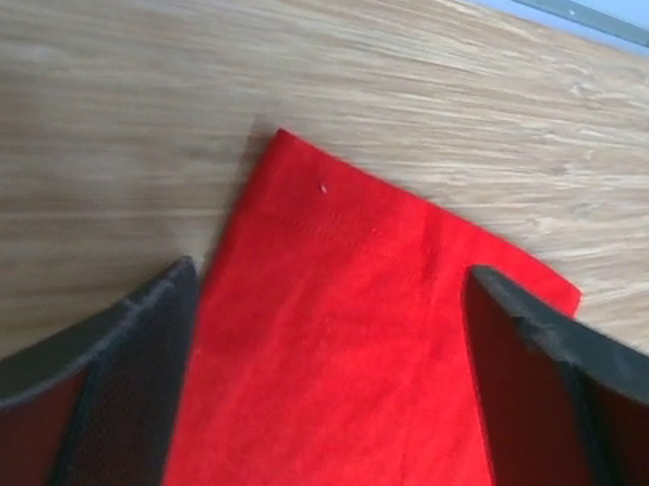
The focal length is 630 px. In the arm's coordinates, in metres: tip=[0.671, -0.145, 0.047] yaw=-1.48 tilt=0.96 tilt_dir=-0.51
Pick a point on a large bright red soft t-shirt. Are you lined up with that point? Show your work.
Large bright red soft t-shirt: pixel (347, 411)
Spot straight below the gripper: (280, 250)
Gap right in the image ≈ 0.023 m
Gap up in the image ≈ -0.053 m
Image right, in the arm's axes = (cos(yaw), sin(yaw)) = (cos(-1.48), sin(-1.48)) = (0.091, -0.996)
Image up, in the arm's axes = (-sin(yaw), cos(yaw)) = (0.996, 0.091)
Move = gap right * image right + gap up * image up = 0.023 * (0.091, -0.996) + (-0.053) * (0.996, 0.091) = (-0.051, -0.028) m
Target = tip + move = (0.671, -0.145) + (-0.051, -0.028) = (0.620, -0.173) m
Distance to move = sqrt((-0.051)^2 + (-0.028)^2) = 0.058 m
Lined up (within 0.02 m)? 0.058 >= 0.02, so no
